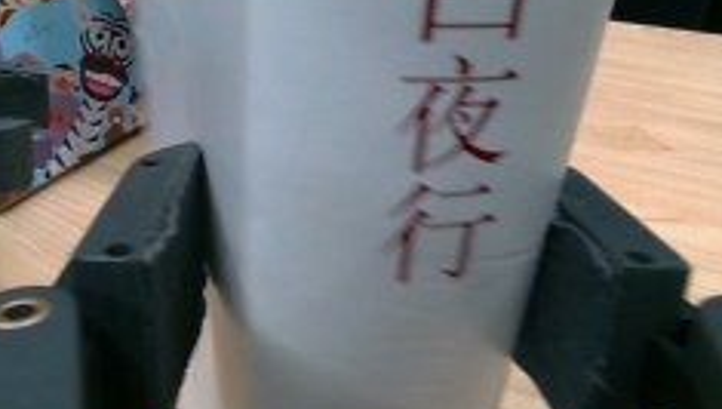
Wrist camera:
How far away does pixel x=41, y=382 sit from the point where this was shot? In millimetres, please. About 57 millimetres
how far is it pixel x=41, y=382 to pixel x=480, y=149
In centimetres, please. About 5.0 centimetres
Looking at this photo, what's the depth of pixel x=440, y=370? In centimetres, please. About 9.1 centimetres
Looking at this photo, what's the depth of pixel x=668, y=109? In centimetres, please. About 39.9 centimetres
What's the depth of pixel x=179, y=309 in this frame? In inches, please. About 3.2 inches
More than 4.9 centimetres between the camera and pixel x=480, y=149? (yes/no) Yes
